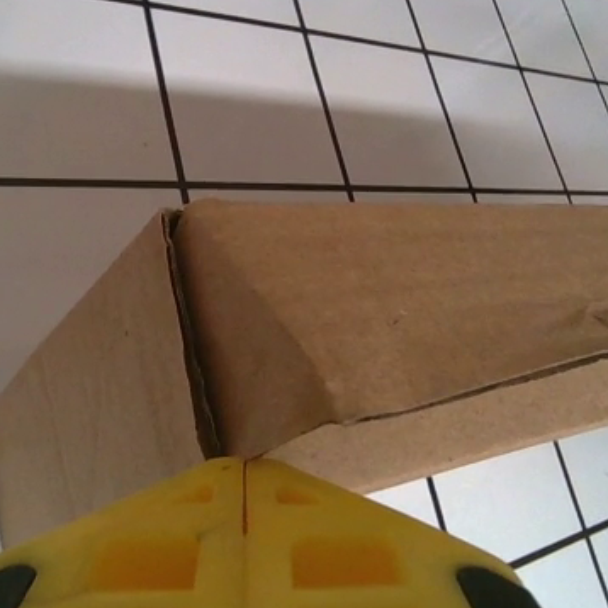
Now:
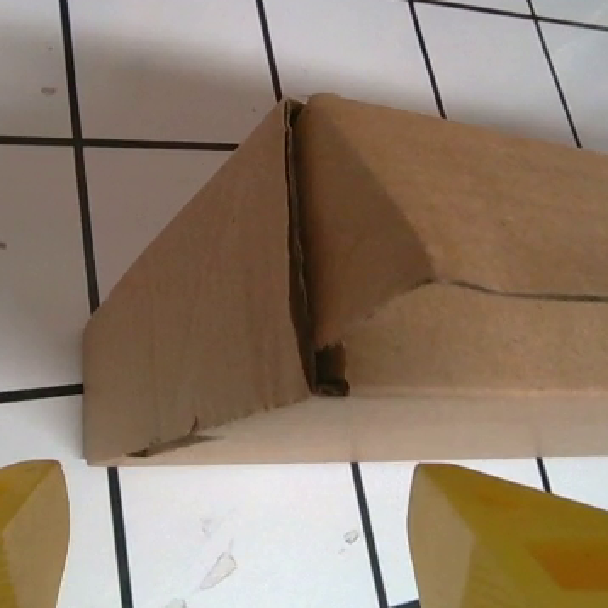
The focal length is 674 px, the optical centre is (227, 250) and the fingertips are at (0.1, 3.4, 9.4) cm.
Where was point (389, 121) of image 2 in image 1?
[269, 220]
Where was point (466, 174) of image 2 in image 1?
[352, 268]
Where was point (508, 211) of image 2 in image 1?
[398, 302]
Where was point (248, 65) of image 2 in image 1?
[139, 92]
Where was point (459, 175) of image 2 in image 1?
[345, 272]
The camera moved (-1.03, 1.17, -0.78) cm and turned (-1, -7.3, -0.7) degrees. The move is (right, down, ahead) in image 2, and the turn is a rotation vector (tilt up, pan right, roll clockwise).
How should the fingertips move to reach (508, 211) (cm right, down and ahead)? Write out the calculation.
In image 1: (398, 302)
Lens distortion: small
Without the rotation = (398, 302) rotated by (1, 7.3, 0.7) degrees = (492, 295)
Parallax in y = 295 - 211 = 84 px
Pixels from centre = 295 - 250 = 45 px
Depth = (focal length × move down - pixels from centre × move ahead) / parallax = (674 × 1.17 - 45 × (-0.78)) / 84 = (788.58 - (-35.1)) / 84 = 823.68 / 84 = 9.8 cm
Right of the camera = (x - centre x) × depth / focal length = (508 - 227) × 9.8 / 674 = 4.1 cm
Down from the camera = (y - centre y) × depth / focal length = (211 - 250) × 9.8 / 674 = -0.6 cm
Offset = (right, down, depth) - fingertips = (4.1, -0.6, 9.8) - (0.1, 3.4, 9.4) = (4.0, -4.0, 0.4) cm
Between the fingers? no
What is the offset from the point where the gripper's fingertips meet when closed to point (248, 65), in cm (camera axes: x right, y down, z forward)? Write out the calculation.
In image 1: (139, 92)
Lens distortion: small
Without the rotation = (139, 92) rotated by (1, 7.3, 0.7) degrees = (227, 80)
Parallax in x = 227 - 248 = -21 px
Pixels from centre = 227 - 227 = 0 px
Depth = (focal length × move right - pixels from centre × move ahead) / parallax = (674 × (-1.03) - 0 × (-0.78)) / (-21) = (-694.22 - 0) / (-21) = -694.22 / (-21) = 33.1 cm
Right of the camera = (x - centre x) × depth / focal length = (248 - 227) × 33.1 / 674 = 1.0 cm
Down from the camera = (y - centre y) × depth / focal length = (65 - 250) × 33.1 / 674 = -9.1 cm
Offset = (right, down, depth) - fingertips = (1.0, -9.1, 33.1) - (0.1, 3.4, 9.4) = (0.9, -12.5, 23.7) cm
Between the fingers? no
